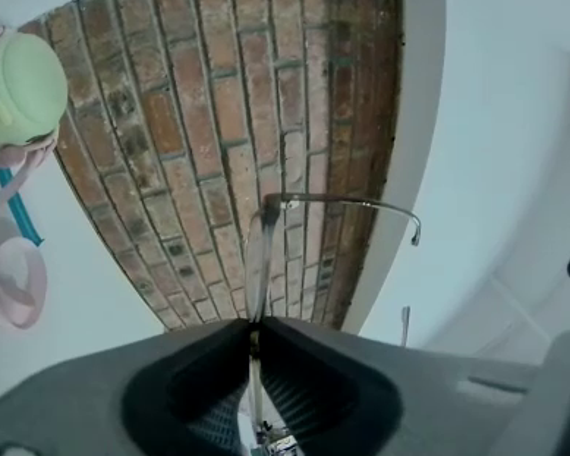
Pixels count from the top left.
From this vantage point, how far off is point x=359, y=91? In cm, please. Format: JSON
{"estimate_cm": 42}
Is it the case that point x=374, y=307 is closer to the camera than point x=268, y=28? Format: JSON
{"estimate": false}
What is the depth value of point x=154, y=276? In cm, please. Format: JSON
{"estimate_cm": 49}
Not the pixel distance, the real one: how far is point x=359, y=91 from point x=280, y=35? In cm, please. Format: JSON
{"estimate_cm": 20}
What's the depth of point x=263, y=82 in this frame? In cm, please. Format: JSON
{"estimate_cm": 34}
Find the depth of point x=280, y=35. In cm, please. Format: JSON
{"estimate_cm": 30}
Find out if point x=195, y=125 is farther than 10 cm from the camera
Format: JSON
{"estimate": true}
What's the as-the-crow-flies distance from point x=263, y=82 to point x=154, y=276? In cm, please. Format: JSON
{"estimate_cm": 50}
